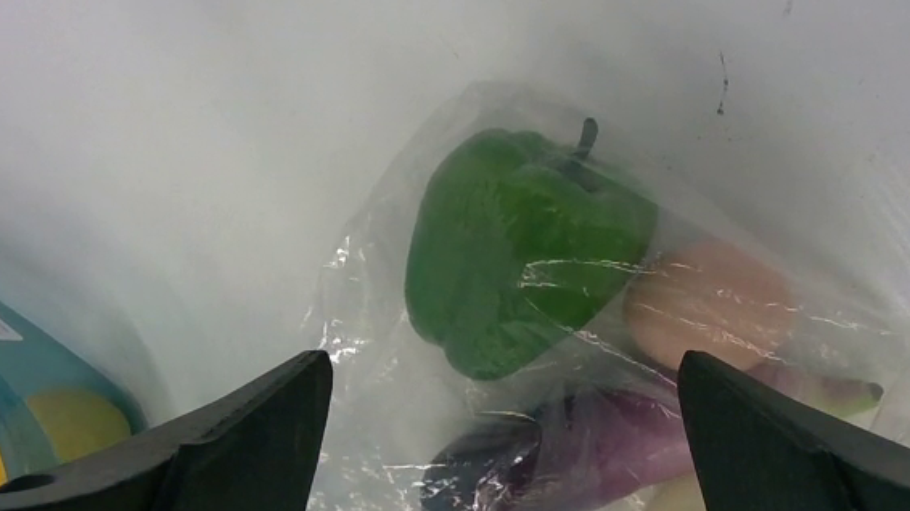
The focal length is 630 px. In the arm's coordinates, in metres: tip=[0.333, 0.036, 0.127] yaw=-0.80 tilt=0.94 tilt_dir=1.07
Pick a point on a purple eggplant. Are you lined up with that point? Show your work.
Purple eggplant: pixel (523, 473)
Going straight down, the gripper lands at: (583, 344)
Offset right in the image ≈ -0.025 m
Offset up in the image ≈ -0.049 m
Image right, in the arm's axes = (cos(yaw), sin(yaw)) = (cos(-0.80), sin(-0.80)) = (0.697, -0.717)
Image up, in the arm's axes = (-sin(yaw), cos(yaw)) = (0.717, 0.697)
Move = offset right · image right + offset up · image up = -0.025 · (0.697, -0.717) + (-0.049) · (0.717, 0.697) = (-0.053, -0.016) m
Goal = tip + move = (0.333, 0.036) + (-0.053, -0.016) = (0.280, 0.020) m
Distance to move = √((-0.053)² + (-0.016)²) = 0.055 m
Lined up (within 0.02 m)? 0.055 ≥ 0.02, so no
